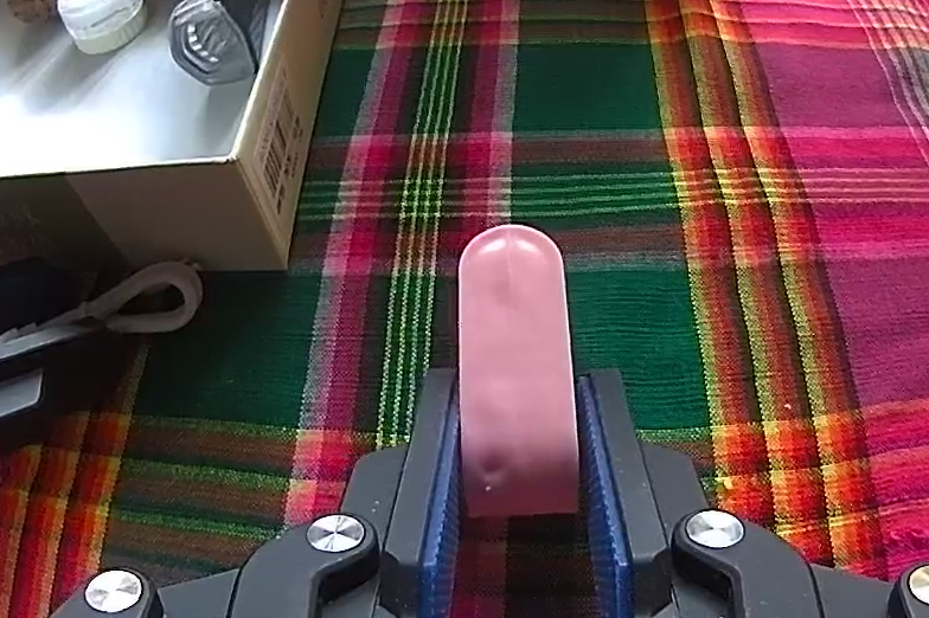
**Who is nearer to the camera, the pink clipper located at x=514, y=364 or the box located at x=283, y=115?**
the pink clipper

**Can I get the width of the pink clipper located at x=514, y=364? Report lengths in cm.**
roughly 1.7 centimetres

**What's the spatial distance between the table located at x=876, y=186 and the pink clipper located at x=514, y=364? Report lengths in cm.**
roughly 10.4 centimetres

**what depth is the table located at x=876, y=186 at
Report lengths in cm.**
roughly 15.9 centimetres

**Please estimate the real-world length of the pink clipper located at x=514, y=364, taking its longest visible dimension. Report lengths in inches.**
roughly 1.9 inches

